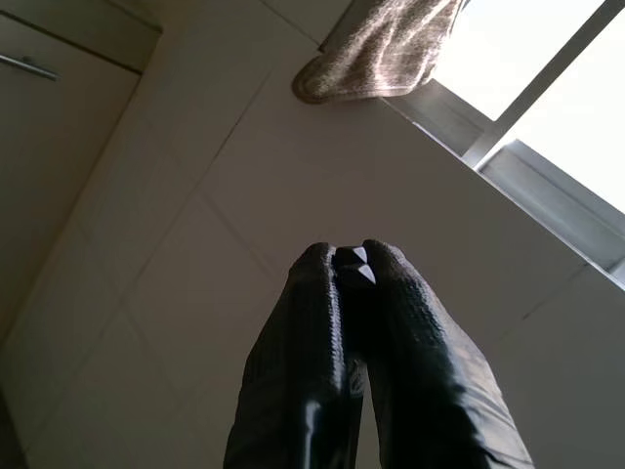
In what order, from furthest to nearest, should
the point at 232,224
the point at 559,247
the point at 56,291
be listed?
the point at 56,291 > the point at 232,224 > the point at 559,247

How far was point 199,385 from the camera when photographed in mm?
509

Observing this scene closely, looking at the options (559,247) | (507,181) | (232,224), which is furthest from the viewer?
(232,224)

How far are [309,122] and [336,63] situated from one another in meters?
0.077

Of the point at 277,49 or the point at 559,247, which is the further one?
the point at 277,49

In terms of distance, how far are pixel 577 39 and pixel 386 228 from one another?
0.243m

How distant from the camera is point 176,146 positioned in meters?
0.549

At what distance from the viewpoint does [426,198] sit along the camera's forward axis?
36.8 centimetres

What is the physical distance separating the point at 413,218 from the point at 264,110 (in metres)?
0.221

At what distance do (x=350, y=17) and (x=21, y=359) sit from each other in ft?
2.938

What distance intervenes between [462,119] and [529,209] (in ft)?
0.391

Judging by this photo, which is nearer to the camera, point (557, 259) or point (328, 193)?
point (557, 259)

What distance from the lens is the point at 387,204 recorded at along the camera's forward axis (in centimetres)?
38.5

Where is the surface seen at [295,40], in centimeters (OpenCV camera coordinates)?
(-1.9, -21.4, 44.6)

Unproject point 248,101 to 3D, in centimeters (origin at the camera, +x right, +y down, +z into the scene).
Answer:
(-7.7, -15.7, 48.2)

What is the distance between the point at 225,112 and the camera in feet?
1.648

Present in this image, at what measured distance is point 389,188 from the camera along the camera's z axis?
1.263ft

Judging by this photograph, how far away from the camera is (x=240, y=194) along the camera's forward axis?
485 mm

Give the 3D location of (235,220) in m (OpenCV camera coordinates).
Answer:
(-0.094, -0.012, 0.488)

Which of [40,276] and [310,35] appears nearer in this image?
[310,35]

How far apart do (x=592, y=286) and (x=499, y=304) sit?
67 mm

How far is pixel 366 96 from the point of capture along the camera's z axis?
38.2 cm

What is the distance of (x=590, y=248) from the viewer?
37.1 cm
